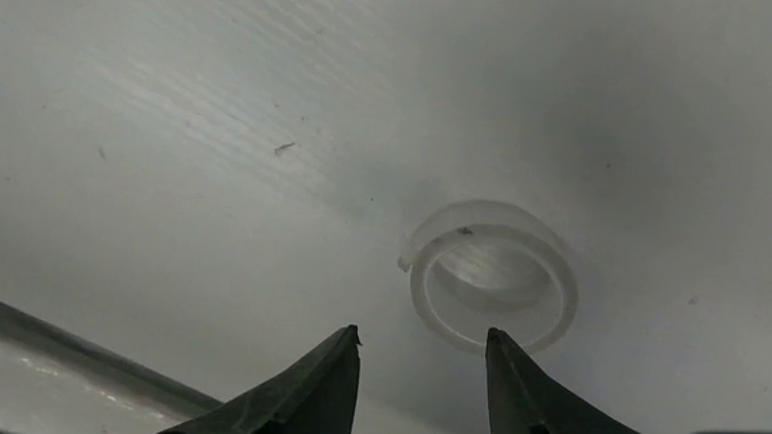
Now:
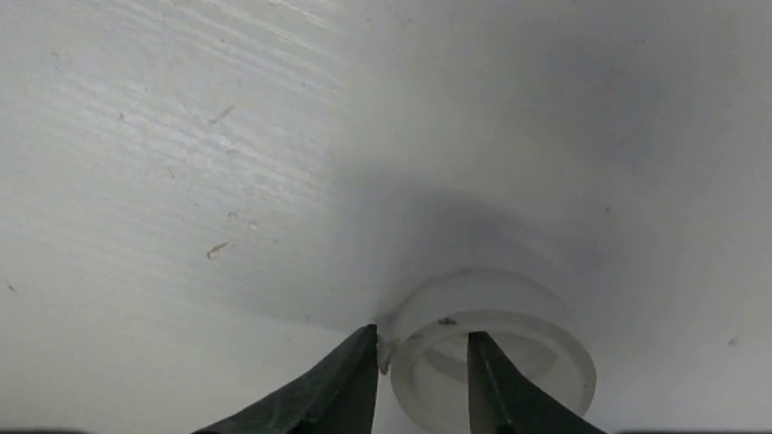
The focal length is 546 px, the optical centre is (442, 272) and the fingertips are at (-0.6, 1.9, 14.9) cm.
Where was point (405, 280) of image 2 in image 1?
[433, 200]
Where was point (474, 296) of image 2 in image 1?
[488, 218]
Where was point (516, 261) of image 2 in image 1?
[526, 199]
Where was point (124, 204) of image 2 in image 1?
[216, 92]
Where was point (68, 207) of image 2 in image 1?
[168, 86]
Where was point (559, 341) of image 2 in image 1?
[552, 265]
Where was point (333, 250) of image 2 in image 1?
[379, 164]
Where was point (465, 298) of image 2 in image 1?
[480, 219]
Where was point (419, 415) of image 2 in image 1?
[427, 314]
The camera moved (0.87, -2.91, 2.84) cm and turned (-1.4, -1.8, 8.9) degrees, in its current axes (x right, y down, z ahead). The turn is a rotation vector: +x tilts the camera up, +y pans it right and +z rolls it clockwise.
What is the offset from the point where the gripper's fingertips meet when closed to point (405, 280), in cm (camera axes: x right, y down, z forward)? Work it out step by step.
Match in image 1: (433, 200)
Lens distortion: small
Corrected for the turn = (433, 200) rotated by (1.4, 1.8, -8.9) degrees = (438, 187)
Disparity in y = 187 - 280 = -93 px
Pixels from centre = 187 - 272 = -85 px
Depth = (focal length × move down - pixels from centre × move ahead) / disparity = (546 × (-2.91) - (-85) × 2.84) / (-93) = (-1588.86 - (-241.4)) / (-93) = -1347.46 / (-93) = 14.5 cm
Right of the camera = (x - centre x) × depth / focal length = (405 - 442) × 14.5 / 546 = -1.0 cm
Down from the camera = (y - centre y) × depth / focal length = (280 - 272) × 14.5 / 546 = 0.2 cm
From the fingertips = (right, down, depth) - fingertips = (-1.0, 0.2, 14.5) - (-0.6, 1.9, 14.9) = (-0.4, -1.7, -0.4) cm
Would closing now pinch that exact spot? maybe
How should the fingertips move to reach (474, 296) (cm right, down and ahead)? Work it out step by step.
Match in image 1: (488, 218)
Lens distortion: small
Corrected for the turn = (488, 218) rotated by (1.4, 1.8, -8.9) degrees = (495, 197)
Disparity in y = 197 - 296 = -99 px
Pixels from centre = 197 - 272 = -75 px
Depth = (focal length × move down - pixels from centre × move ahead) / disparity = (546 × (-2.91) - (-75) × 2.84) / (-99) = (-1588.86 - (-213)) / (-99) = -1375.86 / (-99) = 13.9 cm
Right of the camera = (x - centre x) × depth / focal length = (474 - 442) × 13.9 / 546 = 0.8 cm
Down from the camera = (y - centre y) × depth / focal length = (296 - 272) × 13.9 / 546 = 0.6 cm
From the fingertips = (right, down, depth) - fingertips = (0.8, 0.6, 13.9) - (-0.6, 1.9, 14.9) = (1.4, -1.3, -1.0) cm
Would closing now pinch that exact spot? maybe
